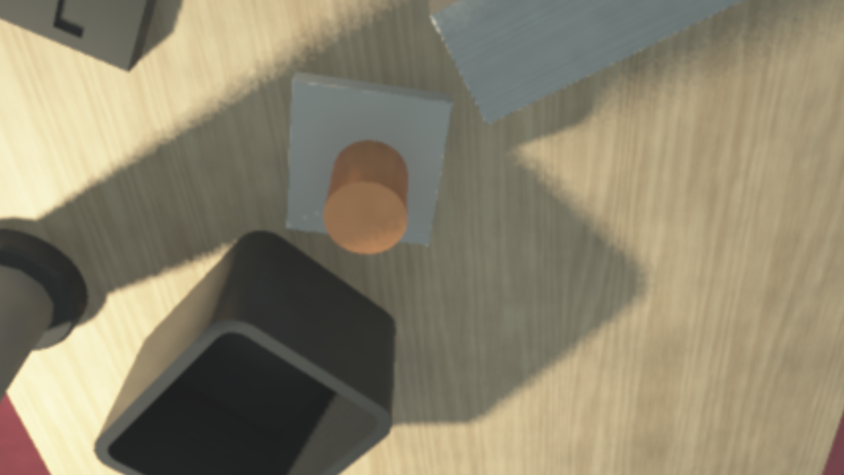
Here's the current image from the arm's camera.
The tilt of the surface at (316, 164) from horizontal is 0°.
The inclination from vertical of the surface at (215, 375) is 90°.
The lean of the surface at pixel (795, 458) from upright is 90°.
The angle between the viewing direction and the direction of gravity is 31°.
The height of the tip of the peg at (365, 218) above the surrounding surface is 5.5 centimetres.
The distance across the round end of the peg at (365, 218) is 4.6 centimetres.
